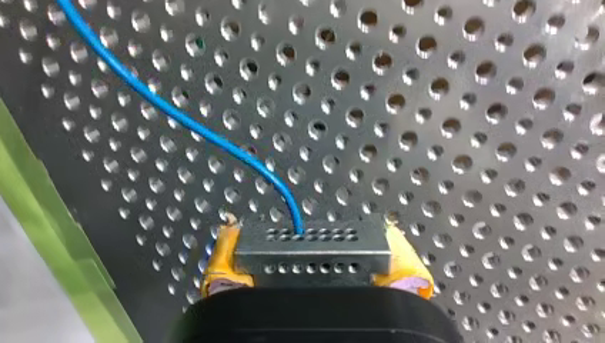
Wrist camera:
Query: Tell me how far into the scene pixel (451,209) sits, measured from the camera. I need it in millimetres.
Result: Roughly 221 millimetres.
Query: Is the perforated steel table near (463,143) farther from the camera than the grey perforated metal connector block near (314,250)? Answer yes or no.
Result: Yes.
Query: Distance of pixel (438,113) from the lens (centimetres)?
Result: Roughly 20.1 centimetres.
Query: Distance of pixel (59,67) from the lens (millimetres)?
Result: Roughly 225 millimetres.
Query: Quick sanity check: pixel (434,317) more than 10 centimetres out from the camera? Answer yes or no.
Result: No.
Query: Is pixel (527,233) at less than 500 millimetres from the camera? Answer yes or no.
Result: Yes.
